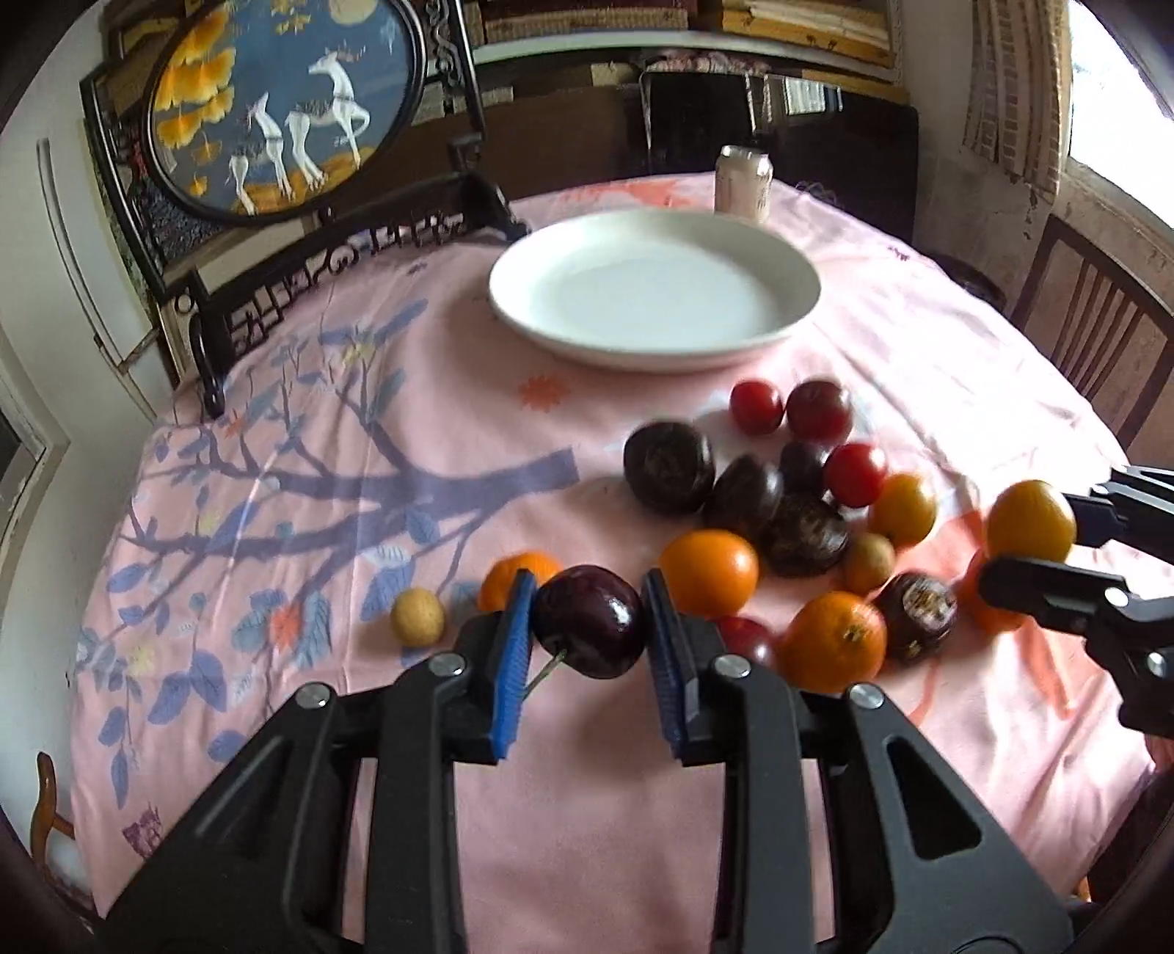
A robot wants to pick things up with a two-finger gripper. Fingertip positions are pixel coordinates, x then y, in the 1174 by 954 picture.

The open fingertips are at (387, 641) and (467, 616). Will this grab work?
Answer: Yes

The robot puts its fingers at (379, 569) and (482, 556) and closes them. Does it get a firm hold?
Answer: No

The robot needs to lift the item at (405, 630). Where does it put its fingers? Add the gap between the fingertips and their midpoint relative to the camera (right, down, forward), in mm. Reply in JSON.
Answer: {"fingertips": [[390, 663], [458, 585]], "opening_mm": 48, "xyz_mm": [-71, 69, 179]}

